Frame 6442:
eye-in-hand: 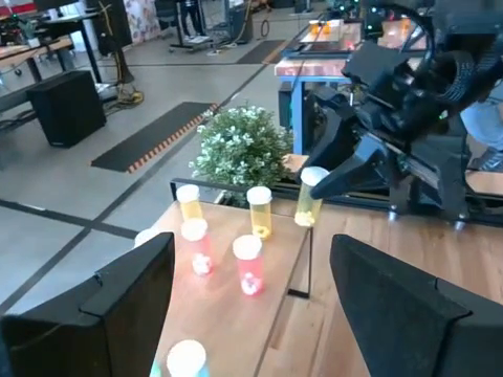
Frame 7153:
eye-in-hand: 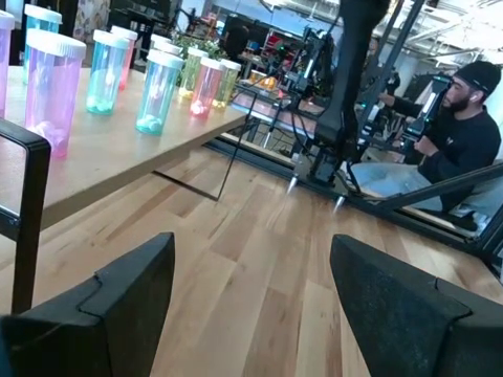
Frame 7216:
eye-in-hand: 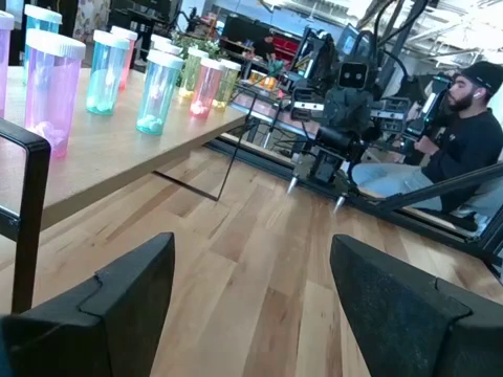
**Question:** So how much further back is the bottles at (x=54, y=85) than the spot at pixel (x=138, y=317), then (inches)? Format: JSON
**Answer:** {"answer_in": 3.6}

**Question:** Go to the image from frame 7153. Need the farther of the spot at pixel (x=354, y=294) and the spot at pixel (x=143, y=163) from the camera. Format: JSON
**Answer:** {"answer": "spot at pixel (x=143, y=163)"}

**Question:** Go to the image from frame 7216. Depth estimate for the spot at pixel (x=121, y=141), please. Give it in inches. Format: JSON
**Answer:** {"answer_in": 9.0}

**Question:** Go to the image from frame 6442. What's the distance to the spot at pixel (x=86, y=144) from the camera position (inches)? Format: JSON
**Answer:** {"answer_in": 121.9}

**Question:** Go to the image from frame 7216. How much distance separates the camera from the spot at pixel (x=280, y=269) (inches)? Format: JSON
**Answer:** {"answer_in": 16.8}

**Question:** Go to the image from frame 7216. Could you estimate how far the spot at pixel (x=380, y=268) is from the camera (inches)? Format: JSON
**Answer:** {"answer_in": 3.2}

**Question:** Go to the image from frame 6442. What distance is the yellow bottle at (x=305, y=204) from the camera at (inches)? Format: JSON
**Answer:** {"answer_in": 13.6}

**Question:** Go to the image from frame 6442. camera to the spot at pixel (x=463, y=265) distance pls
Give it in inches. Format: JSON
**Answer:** {"answer_in": 21.1}

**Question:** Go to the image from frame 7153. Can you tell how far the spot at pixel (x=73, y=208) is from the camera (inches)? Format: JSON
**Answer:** {"answer_in": 6.1}

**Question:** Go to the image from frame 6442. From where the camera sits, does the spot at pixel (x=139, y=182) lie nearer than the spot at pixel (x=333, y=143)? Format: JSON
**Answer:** {"answer": false}

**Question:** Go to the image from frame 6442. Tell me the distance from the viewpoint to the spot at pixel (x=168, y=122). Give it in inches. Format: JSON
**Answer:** {"answer_in": 131.1}

